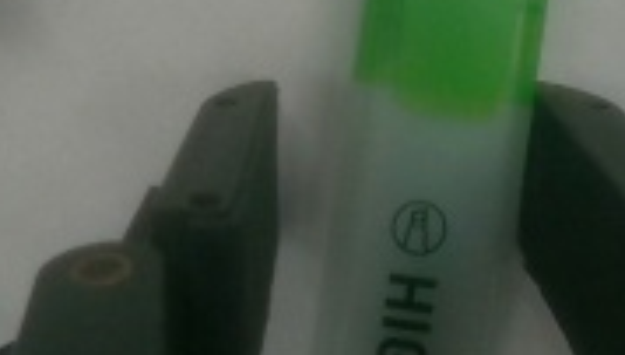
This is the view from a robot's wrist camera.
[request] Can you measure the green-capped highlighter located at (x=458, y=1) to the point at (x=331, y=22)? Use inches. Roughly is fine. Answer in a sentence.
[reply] The direct distance between the green-capped highlighter located at (x=458, y=1) and the point at (x=331, y=22) works out to 1 in.
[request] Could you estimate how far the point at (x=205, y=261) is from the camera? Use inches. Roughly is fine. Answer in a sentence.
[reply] Measured from the camera, the point at (x=205, y=261) is 3 in away.
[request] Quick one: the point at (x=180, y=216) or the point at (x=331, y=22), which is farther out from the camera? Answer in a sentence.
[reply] Between the point at (x=331, y=22) and the point at (x=180, y=216), the more distant from the lens is the point at (x=331, y=22).
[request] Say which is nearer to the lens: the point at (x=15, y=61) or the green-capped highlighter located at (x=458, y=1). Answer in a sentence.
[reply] Of the point at (x=15, y=61) and the green-capped highlighter located at (x=458, y=1), the camera is closer to the green-capped highlighter located at (x=458, y=1).
